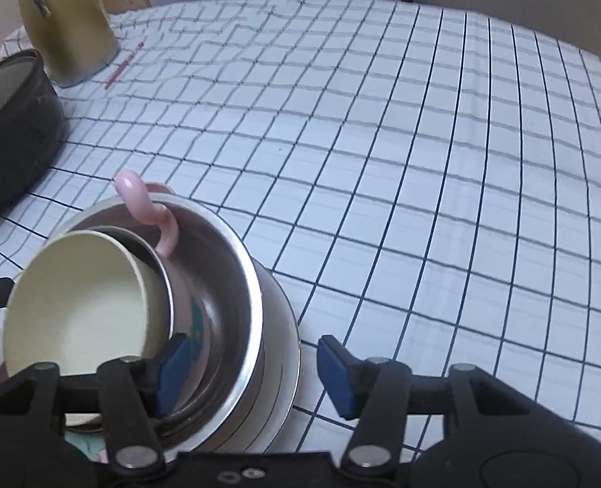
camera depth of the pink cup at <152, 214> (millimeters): 224
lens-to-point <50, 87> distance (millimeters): 429
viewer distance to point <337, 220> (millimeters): 339
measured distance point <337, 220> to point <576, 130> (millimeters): 312
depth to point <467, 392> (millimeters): 79
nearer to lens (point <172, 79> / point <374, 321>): point <374, 321>
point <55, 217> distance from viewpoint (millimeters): 397
